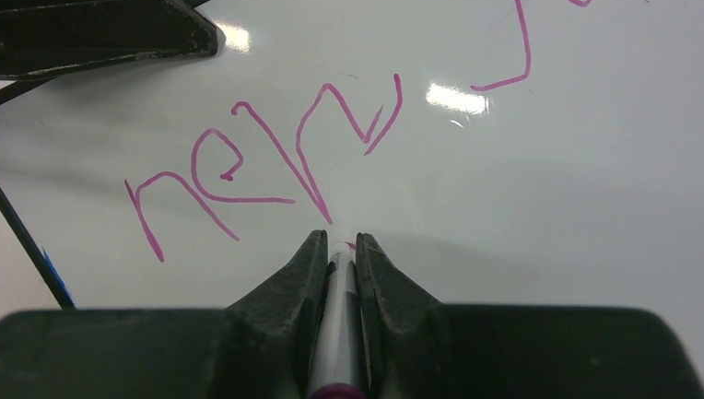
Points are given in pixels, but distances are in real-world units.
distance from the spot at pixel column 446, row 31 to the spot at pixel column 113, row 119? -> Just about 15.2 cm.
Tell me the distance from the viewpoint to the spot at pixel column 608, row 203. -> The depth is 18.2 cm.
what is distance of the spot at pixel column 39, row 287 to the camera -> Its depth is about 19.2 cm.
